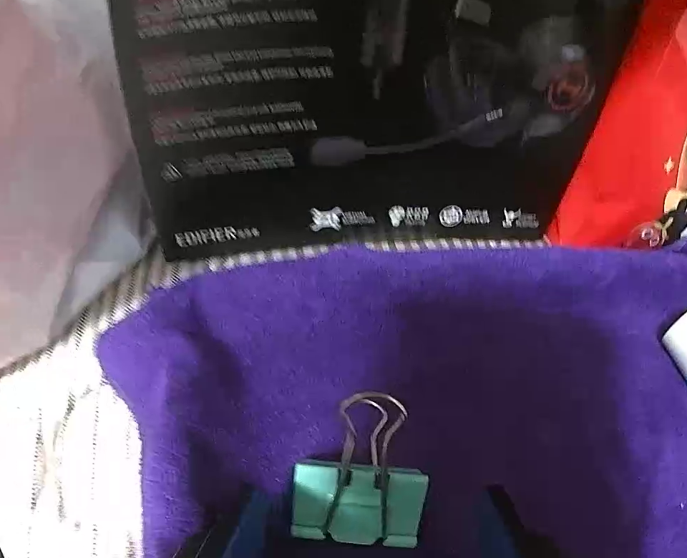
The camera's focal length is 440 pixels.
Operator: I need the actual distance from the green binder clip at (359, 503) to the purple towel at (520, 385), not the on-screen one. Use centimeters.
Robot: The distance from the green binder clip at (359, 503) to the purple towel at (520, 385) is 8.8cm.
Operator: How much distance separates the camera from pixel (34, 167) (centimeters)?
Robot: The depth of pixel (34, 167) is 12.5cm.
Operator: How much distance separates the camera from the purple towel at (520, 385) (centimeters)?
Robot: As far as I can tell, the purple towel at (520, 385) is 16.7cm from the camera.
